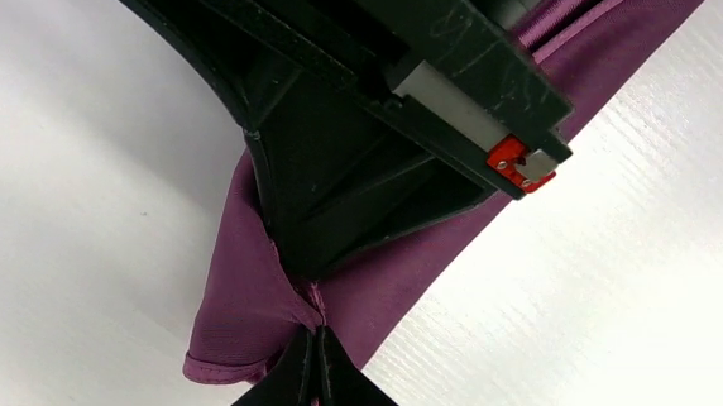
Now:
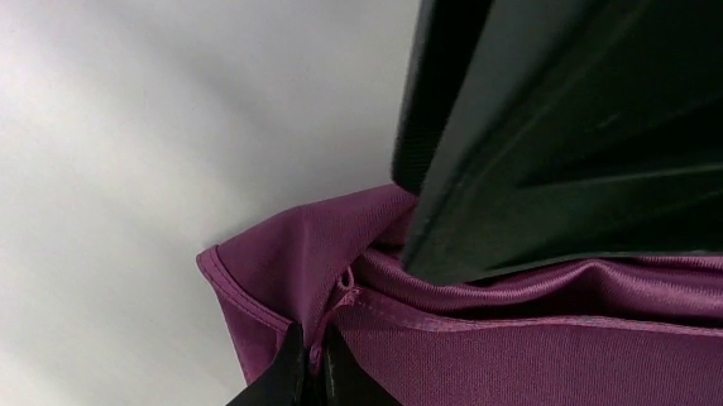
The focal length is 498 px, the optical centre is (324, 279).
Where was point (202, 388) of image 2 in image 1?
[55, 335]
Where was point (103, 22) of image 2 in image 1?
out of view
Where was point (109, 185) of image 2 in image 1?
out of view
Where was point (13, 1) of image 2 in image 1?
out of view
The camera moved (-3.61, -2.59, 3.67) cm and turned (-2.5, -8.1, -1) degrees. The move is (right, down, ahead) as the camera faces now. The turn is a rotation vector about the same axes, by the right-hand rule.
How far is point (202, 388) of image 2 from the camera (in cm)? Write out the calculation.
In image 1: (55, 335)
Lens distortion: small
Corrected for the turn = (55, 335) rotated by (2.5, 8.1, 1) degrees = (140, 306)
Disparity in y = 306 - 388 = -82 px
Pixels from centre = 306 - 279 = 27 px
Depth = (focal length · move down - pixels from centre · move ahead) / disparity = (498 · (-2.59) - 27 · 3.67) / (-82) = (-1289.82 - 99.09) / (-82) = -1388.91 / (-82) = 16.9 cm
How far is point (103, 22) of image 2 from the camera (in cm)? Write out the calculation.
In image 1: out of view, so can't triangulate
Estimated depth ≈ 14.5 cm
